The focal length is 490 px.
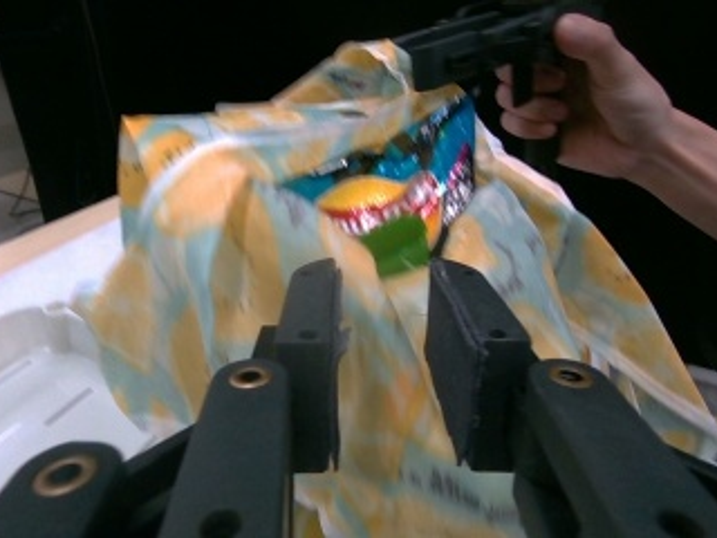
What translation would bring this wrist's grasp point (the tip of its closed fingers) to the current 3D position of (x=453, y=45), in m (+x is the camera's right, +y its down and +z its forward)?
(0.047, -0.129, 0.153)

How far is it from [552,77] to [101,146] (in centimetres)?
136.8

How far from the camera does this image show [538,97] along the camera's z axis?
322mm

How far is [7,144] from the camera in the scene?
159.7 centimetres

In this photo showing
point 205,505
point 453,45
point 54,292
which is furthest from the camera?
point 54,292

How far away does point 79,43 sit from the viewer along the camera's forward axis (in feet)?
3.92

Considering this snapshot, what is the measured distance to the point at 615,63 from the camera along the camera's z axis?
11.28 inches

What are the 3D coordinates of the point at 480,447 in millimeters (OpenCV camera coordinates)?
(20, 30, 82)

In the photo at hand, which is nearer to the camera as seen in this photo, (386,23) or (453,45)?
(453,45)

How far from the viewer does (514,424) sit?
7.9 cm

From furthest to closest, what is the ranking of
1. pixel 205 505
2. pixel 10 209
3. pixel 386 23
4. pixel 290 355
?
pixel 10 209 → pixel 386 23 → pixel 290 355 → pixel 205 505

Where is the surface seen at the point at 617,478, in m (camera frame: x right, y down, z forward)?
(0.028, 0.023, 0.053)

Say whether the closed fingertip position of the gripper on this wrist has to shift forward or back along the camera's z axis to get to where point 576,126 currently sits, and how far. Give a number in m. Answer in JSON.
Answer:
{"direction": "forward", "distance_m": 0.226}

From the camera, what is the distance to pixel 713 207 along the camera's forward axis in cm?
33.2

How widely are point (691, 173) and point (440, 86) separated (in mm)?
188

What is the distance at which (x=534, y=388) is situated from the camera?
0.07 m

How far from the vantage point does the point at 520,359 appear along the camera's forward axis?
0.08 metres

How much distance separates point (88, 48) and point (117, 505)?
1.46 m

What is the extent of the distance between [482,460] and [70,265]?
45.8 cm

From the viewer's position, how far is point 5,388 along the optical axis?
0.30 meters

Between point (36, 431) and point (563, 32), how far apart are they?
1.254 ft

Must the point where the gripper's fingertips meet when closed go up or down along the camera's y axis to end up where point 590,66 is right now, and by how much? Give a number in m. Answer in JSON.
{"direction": "up", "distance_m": 0.126}

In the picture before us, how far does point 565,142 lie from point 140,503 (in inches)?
14.06

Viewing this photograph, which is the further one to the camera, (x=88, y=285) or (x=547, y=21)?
(x=88, y=285)

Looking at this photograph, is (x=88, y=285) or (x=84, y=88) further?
(x=84, y=88)

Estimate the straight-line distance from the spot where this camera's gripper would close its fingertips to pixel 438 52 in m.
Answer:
0.20

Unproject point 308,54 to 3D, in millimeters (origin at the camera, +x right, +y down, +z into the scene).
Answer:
(-124, -524, 1183)
